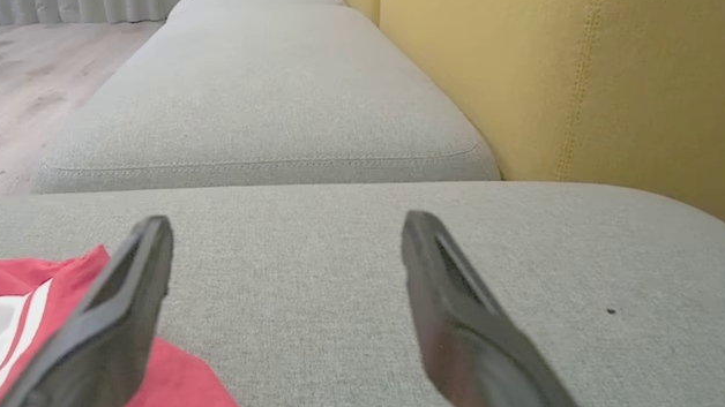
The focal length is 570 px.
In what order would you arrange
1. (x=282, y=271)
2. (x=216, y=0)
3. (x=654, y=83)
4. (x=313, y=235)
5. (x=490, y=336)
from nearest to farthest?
(x=490, y=336)
(x=282, y=271)
(x=313, y=235)
(x=654, y=83)
(x=216, y=0)

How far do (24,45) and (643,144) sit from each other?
118.87 inches

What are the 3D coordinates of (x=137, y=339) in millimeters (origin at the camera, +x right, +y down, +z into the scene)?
(-33, 20, 80)

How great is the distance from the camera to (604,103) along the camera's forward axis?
2.015 ft

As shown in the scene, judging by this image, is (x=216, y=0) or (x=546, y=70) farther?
(x=216, y=0)

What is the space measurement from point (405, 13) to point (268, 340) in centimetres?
107.3

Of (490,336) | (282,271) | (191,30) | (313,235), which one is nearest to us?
(490,336)

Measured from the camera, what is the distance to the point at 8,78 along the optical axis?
2.137m

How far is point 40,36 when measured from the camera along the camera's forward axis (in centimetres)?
294.1

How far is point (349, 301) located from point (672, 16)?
452 mm

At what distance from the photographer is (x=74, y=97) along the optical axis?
6.287 ft

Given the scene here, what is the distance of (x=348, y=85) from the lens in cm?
78.3

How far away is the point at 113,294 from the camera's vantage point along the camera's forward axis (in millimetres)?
83

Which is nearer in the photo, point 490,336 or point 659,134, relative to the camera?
point 490,336

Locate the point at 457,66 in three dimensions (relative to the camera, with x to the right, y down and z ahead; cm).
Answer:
(14.2, -21.0, 88.9)

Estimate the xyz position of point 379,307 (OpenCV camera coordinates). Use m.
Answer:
(0.008, 0.057, 0.318)

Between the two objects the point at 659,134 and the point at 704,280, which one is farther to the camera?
the point at 659,134

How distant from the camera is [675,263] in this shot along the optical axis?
1.302ft

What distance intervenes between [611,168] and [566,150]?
49 mm

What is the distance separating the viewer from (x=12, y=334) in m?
0.245

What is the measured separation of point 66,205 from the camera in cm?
41.8

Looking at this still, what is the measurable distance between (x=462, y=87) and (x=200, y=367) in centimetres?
71.6
